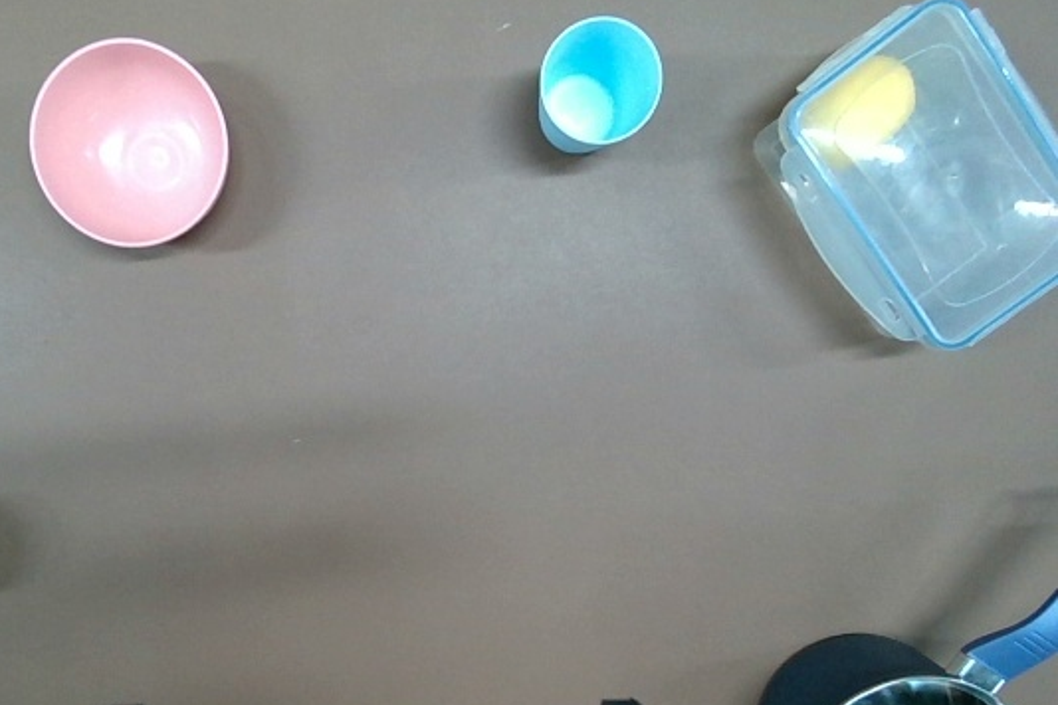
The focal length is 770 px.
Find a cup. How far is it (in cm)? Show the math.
Pixel: (603, 68)
Edges: (601, 16), (601, 147)
Size in the image = 147 - 16 = 131 px
Physical size ≈ 9.2 cm
Distance from the camera = focal length * physical size / size in the image = 770 * 9.2 / 131 = 54.1 cm
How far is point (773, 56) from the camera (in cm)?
54.5
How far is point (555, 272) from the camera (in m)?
0.572
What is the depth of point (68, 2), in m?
0.547
